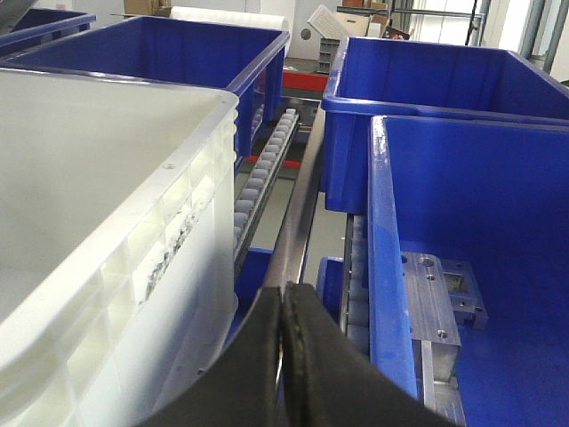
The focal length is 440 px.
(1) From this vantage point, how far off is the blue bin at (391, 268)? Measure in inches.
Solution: The camera is 10.9 in from the blue bin at (391, 268).
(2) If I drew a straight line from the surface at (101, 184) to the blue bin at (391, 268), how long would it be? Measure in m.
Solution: It comes to 0.282 m.
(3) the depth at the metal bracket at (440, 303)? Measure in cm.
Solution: Roughly 42.0 cm from the viewpoint.
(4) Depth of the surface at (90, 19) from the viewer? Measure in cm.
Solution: The camera is 100.9 cm from the surface at (90, 19).
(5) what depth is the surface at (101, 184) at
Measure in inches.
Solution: About 16.4 in.
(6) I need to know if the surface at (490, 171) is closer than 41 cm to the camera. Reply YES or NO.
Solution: NO
